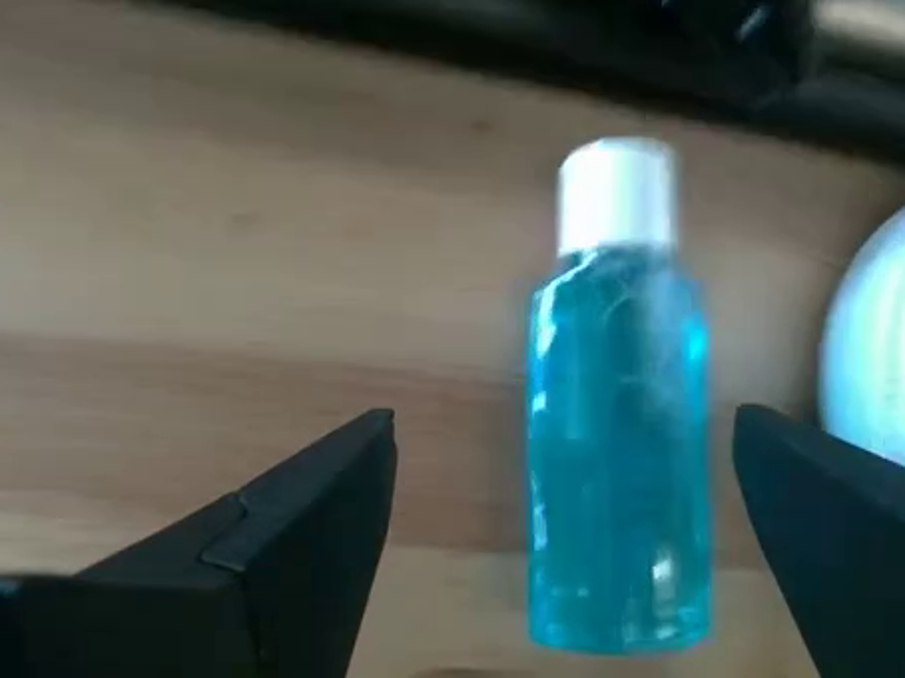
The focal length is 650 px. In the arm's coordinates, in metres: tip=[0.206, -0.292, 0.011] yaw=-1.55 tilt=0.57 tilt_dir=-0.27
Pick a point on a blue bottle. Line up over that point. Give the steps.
Blue bottle: at (618, 459)
Where the gripper would land: (577, 427)
Error right in the picture ~ 0.006 m
Error up in the picture ~ -0.005 m
Picture right, in the arm's axes = (cos(yaw), sin(yaw)) = (cos(-1.55), sin(-1.55)) = (0.021, -1.000)
Picture up, in the arm's axes = (-sin(yaw), cos(yaw)) = (1.000, 0.021)
Move = error right * picture right + error up * picture up = 0.006 * (0.021, -1.000) + (-0.005) * (1.000, 0.021) = (-0.005, -0.006) m
Goal = tip + move = (0.206, -0.292) + (-0.005, -0.006) = (0.201, -0.298) m
Length of the move = sqrt((-0.005)**2 + (-0.006)**2) = 0.008 m
Lined up already (within 0.02 m)? 0.008 < 0.02, so yes
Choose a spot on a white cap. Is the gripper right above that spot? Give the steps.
White cap: at (618, 196)
Where the gripper would land: (577, 427)
Error right in the picture ~ 0.005 m
Error up in the picture ~ 0.039 m
Picture right, in the arm's axes = (cos(yaw), sin(yaw)) = (cos(-1.55), sin(-1.55)) = (0.021, -1.000)
Picture up, in the arm's axes = (-sin(yaw), cos(yaw)) = (1.000, 0.021)
Move = error right * picture right + error up * picture up = 0.005 * (0.021, -1.000) + 0.039 * (1.000, 0.021) = (0.039, -0.004) m
Goal = tip + move = (0.206, -0.292) + (0.039, -0.004) = (0.245, -0.296) m
Length of the move = sqrt(0.039**2 + (-0.004)**2) = 0.039 m
Lined up (within 0.02 m)? 0.039 >= 0.02, so no
